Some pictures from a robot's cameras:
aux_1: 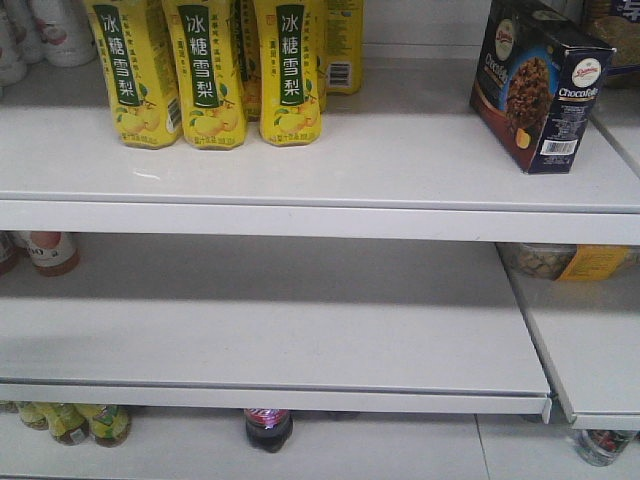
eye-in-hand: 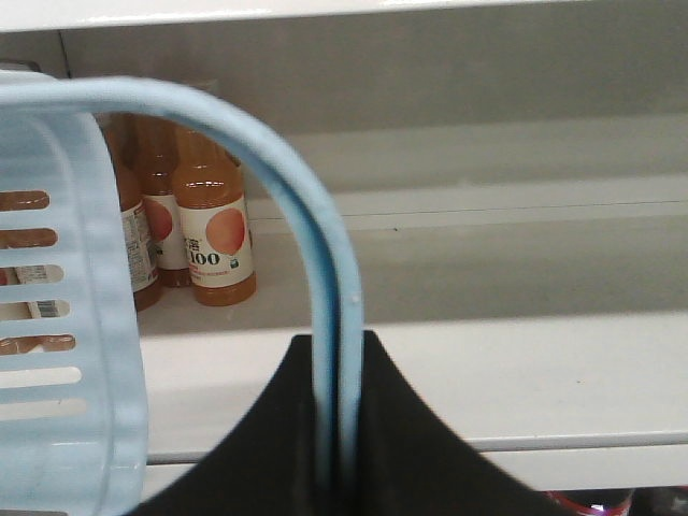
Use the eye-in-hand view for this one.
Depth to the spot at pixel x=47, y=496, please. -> 0.251 m.
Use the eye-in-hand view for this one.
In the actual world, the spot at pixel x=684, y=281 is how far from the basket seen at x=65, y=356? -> 0.541 m.
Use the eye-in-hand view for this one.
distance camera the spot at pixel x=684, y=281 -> 0.520 m.
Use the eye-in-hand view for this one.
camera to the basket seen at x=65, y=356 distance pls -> 0.243 m.
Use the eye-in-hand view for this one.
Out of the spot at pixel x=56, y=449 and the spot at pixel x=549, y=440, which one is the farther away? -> The spot at pixel x=549, y=440.
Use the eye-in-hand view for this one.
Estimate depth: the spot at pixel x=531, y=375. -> 0.401 m.
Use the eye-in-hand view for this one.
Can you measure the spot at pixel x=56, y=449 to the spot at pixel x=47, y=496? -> 0.021 m.
